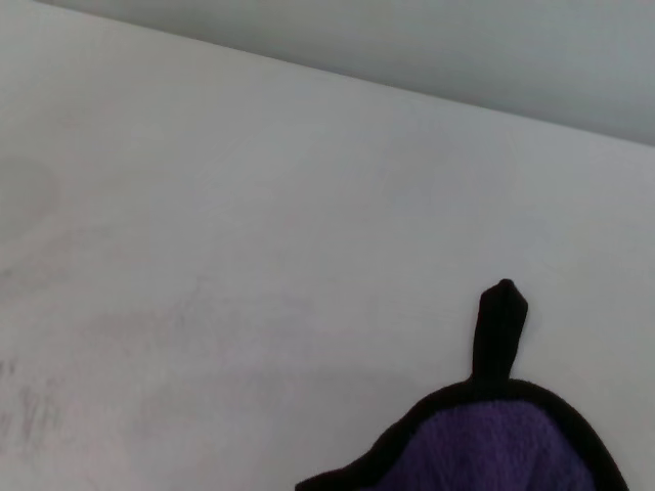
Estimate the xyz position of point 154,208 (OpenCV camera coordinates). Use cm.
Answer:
(-9.9, -2.1, 34.0)

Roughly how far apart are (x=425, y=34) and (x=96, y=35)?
24.5 cm

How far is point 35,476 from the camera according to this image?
23.9cm

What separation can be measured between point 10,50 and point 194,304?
288 millimetres

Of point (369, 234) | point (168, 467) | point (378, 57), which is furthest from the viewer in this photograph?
point (378, 57)

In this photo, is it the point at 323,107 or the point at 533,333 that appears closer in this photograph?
the point at 533,333

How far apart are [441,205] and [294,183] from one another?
0.084 meters

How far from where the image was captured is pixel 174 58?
446mm

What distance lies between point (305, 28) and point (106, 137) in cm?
15.7

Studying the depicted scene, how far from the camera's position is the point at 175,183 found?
1.162 ft

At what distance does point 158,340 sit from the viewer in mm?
280

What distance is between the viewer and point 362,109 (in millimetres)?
406

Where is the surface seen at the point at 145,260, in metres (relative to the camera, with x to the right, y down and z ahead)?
(-0.095, 0.007, 0.313)

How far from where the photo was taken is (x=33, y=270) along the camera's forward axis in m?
0.309

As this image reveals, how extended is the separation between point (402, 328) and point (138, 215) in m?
0.156

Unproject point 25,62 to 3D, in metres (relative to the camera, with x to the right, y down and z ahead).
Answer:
(-0.219, -0.130, 0.442)

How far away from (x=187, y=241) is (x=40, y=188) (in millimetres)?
99

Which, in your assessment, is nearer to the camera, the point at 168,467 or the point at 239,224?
the point at 168,467

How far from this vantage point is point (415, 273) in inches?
12.19

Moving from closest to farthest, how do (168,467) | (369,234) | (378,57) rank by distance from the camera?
1. (168,467)
2. (369,234)
3. (378,57)

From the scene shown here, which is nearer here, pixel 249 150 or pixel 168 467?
pixel 168 467

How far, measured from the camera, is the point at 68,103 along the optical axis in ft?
1.345

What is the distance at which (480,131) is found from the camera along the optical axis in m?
0.392
